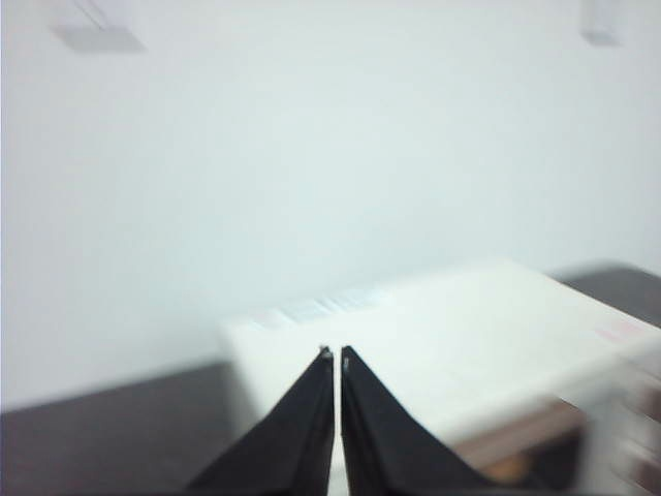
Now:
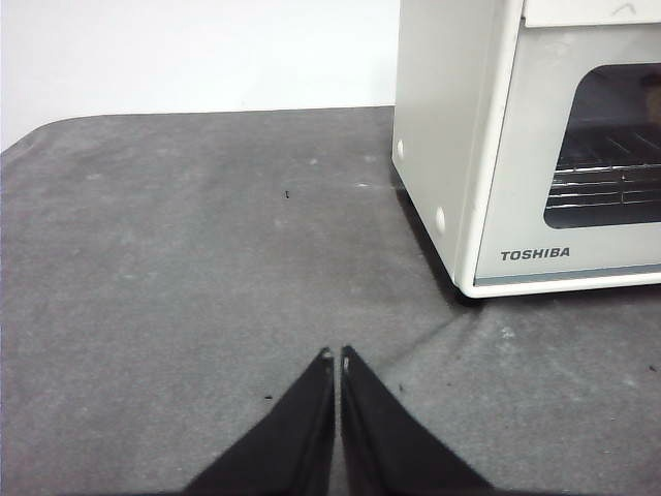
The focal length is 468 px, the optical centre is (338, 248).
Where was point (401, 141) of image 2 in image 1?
hidden
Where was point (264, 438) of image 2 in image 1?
on the gripper
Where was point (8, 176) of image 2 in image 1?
out of view
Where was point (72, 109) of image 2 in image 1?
out of view
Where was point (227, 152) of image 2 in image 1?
[74, 461]
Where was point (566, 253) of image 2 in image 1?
out of view
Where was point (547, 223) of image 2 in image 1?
out of view
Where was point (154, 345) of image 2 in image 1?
out of view
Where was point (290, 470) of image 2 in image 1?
on the gripper
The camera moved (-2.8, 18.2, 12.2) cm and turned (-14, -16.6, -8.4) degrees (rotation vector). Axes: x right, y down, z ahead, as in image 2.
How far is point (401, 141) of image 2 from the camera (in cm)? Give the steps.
Match in image 1: hidden, so can't triangulate
Depth by eye ≈ 41.6 cm
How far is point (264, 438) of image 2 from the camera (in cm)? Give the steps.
Match in image 1: it moves with the camera, so can't triangulate
Depth by eye ≈ 7.8 cm
